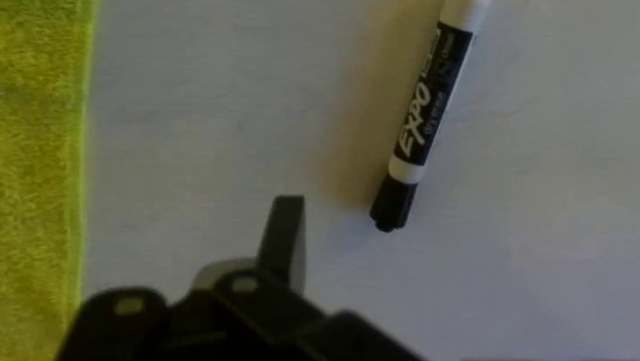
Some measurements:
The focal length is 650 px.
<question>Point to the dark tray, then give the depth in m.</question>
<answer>dark tray not visible</answer>
<question>Camera-to-table @ <610, 28> range? Measure in m.</question>
<answer>0.294</answer>
<question>Where in the image do you see a marker, and how far from the camera (in m)?</question>
<answer><430, 89>, 0.288m</answer>
